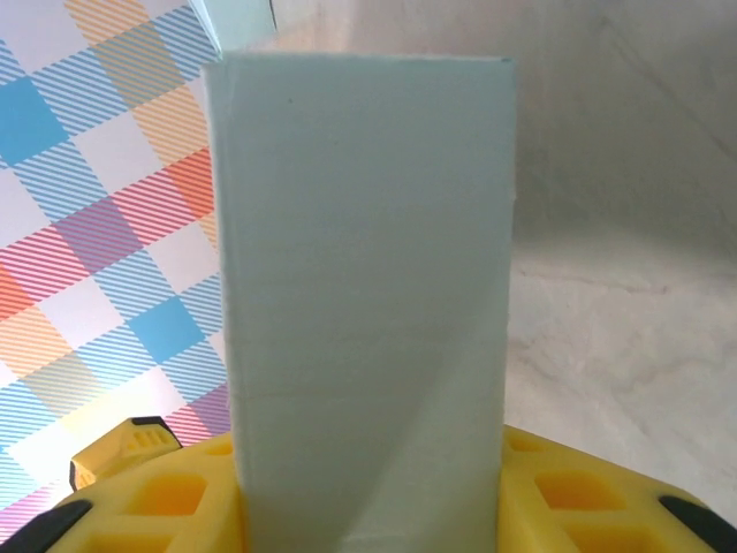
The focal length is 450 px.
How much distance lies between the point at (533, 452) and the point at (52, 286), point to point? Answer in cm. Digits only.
75.1

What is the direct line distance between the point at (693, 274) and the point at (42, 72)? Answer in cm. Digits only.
74.6

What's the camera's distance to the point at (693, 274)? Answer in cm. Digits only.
9.2

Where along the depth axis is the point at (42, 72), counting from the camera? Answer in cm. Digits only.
58.7

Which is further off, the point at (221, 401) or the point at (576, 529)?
point at (221, 401)

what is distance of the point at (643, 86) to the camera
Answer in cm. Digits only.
8.1

